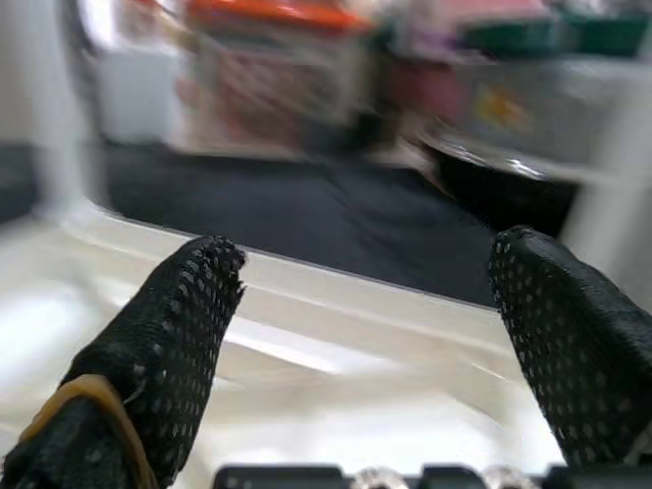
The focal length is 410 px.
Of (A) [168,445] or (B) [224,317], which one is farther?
(B) [224,317]

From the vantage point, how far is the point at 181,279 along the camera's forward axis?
7.4cm

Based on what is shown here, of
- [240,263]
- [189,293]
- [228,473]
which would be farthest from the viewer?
[240,263]

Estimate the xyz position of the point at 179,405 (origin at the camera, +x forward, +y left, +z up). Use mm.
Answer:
(67, 24, -27)

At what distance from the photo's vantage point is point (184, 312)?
0.071 m

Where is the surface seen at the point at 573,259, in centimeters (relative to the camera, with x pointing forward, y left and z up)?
(7.8, -4.7, -0.4)

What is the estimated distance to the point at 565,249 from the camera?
0.083 metres

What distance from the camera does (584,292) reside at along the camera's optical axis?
0.069 meters

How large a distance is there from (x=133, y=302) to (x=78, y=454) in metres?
0.024

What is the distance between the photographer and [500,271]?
9.5 centimetres

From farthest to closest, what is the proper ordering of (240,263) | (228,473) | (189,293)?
1. (240,263)
2. (189,293)
3. (228,473)

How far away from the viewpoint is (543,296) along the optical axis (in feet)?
0.252

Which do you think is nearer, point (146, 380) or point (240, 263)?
point (146, 380)

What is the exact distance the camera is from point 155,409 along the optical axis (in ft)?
0.201

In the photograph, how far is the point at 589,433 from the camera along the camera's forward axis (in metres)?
0.066

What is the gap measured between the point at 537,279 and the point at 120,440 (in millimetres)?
75

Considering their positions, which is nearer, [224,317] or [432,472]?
[432,472]

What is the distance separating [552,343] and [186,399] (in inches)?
2.53

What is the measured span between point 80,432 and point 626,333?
0.077 meters

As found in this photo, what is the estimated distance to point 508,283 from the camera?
3.59 inches

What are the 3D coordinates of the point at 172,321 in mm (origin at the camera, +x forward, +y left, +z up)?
(66, 24, -13)
